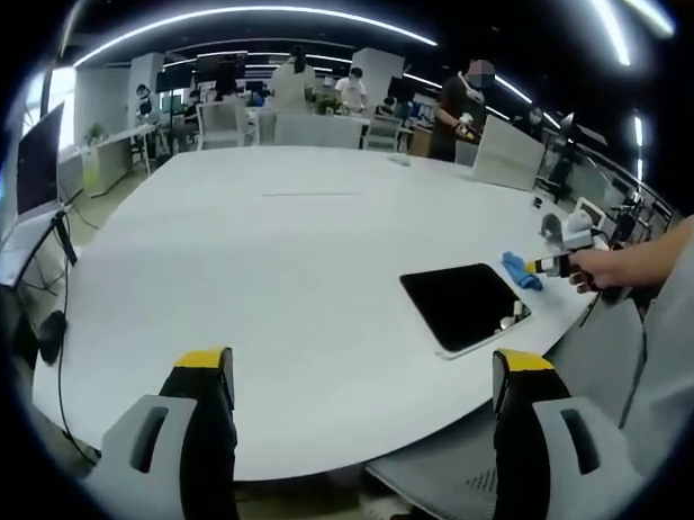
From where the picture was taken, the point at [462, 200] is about 83 cm away.
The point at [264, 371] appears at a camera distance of 24 cm.
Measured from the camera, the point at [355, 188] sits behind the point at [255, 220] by 23 cm.
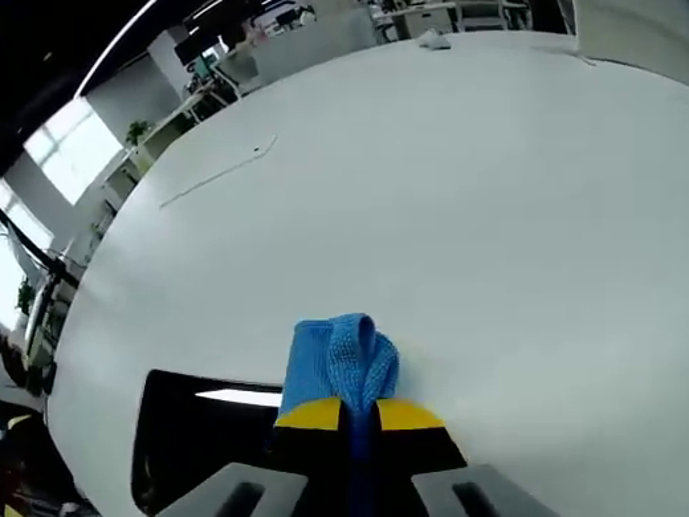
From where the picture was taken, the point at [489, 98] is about 31 cm away.
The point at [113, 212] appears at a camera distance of 362 cm.
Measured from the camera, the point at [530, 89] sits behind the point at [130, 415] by 10 cm.
